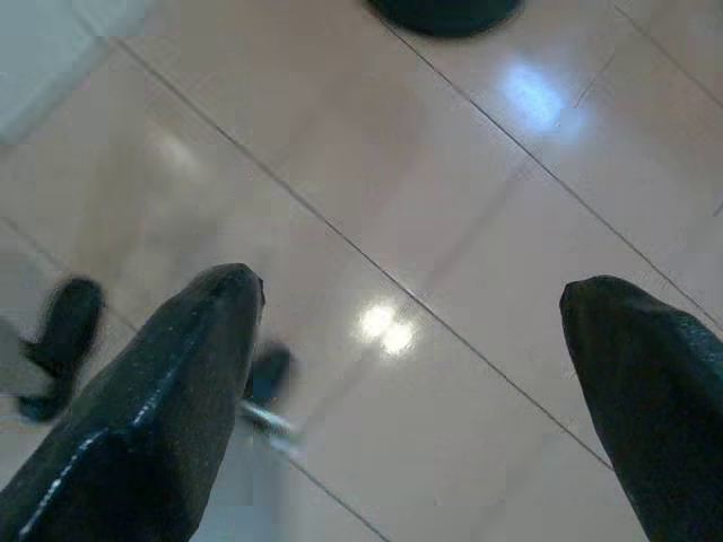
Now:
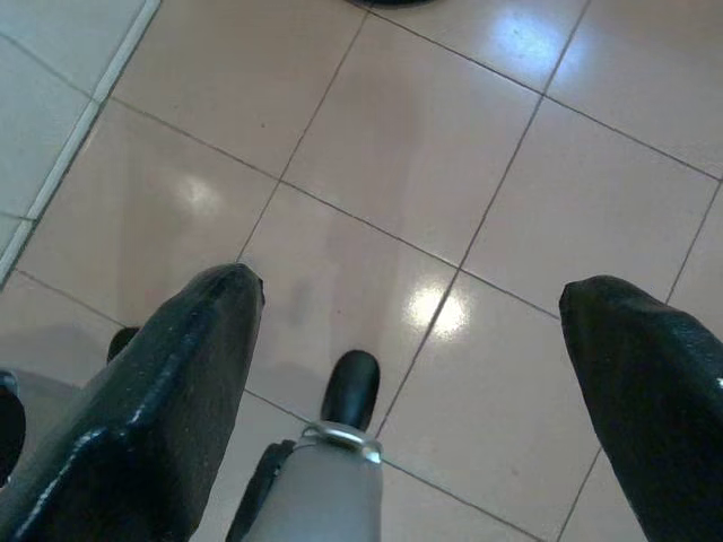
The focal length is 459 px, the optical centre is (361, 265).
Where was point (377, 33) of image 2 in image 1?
[396, 56]
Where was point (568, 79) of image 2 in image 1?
[559, 150]
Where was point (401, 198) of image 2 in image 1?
[379, 218]
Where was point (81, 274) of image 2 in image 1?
[44, 212]
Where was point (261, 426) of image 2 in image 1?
hidden
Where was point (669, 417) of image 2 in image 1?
on the gripper
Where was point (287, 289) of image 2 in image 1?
hidden
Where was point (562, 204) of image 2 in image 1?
[524, 262]
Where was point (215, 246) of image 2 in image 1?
[187, 218]
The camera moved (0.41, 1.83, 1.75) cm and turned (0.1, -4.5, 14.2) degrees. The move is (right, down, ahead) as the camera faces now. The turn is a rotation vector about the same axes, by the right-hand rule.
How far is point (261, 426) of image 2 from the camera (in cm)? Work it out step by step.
In image 1: hidden, so can't triangulate
Estimated depth ~ 65.2 cm
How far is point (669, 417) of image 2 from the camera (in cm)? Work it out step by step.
In image 1: it moves with the camera, so can't triangulate
Estimated depth ~ 6.5 cm
